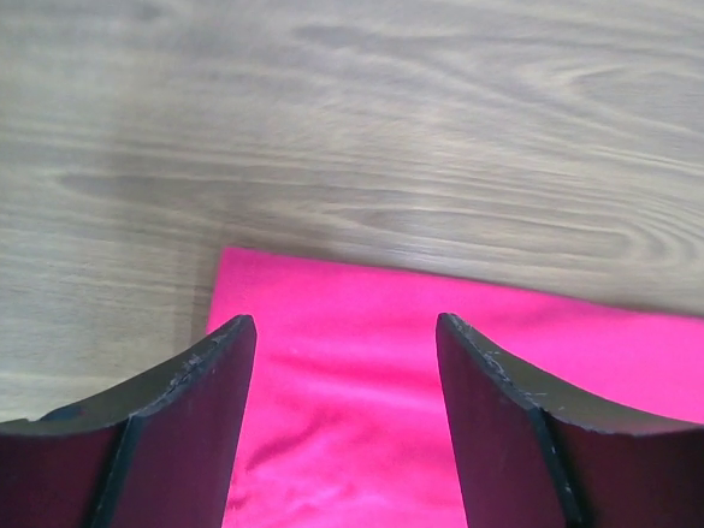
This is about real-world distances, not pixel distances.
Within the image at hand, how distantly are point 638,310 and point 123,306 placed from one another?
10.01 inches

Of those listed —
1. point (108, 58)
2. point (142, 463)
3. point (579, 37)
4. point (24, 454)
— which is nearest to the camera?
point (24, 454)

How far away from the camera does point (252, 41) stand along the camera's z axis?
0.645 ft

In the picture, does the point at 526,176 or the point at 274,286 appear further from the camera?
the point at 526,176

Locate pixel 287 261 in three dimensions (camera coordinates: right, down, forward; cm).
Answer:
(-2.9, -0.2, 20.8)

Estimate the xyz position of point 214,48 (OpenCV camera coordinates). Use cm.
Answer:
(-5.7, -8.9, 19.4)

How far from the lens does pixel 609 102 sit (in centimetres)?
23.4

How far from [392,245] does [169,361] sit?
134 mm

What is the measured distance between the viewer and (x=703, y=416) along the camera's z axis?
0.263m

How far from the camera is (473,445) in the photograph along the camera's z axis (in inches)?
4.30

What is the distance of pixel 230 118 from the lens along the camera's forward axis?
0.650 ft

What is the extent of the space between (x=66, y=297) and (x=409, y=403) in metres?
0.159

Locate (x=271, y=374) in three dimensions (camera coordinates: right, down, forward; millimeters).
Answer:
(-36, 49, 211)

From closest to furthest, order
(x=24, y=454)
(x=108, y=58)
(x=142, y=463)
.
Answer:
(x=24, y=454) < (x=142, y=463) < (x=108, y=58)

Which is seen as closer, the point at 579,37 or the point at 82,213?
the point at 82,213

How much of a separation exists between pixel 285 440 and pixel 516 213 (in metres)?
0.154

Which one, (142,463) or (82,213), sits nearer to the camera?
(142,463)

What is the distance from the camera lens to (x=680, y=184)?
0.247 meters

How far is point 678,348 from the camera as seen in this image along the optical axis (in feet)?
0.824

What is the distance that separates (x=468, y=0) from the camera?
0.701ft

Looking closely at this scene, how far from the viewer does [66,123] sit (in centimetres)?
18.5

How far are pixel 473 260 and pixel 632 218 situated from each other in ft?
0.298

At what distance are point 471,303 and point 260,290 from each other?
100mm
